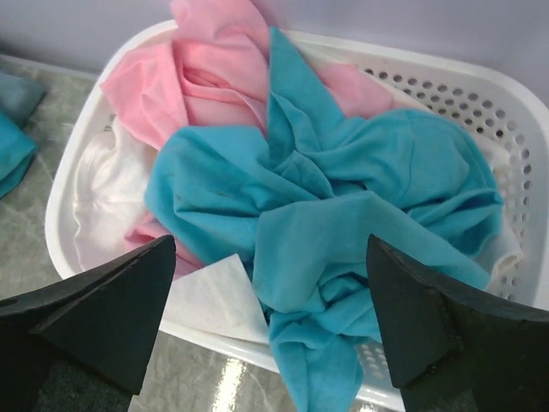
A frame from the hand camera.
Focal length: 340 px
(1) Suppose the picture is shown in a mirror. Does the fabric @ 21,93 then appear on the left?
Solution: no
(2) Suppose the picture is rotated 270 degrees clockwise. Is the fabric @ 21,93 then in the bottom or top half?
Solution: bottom
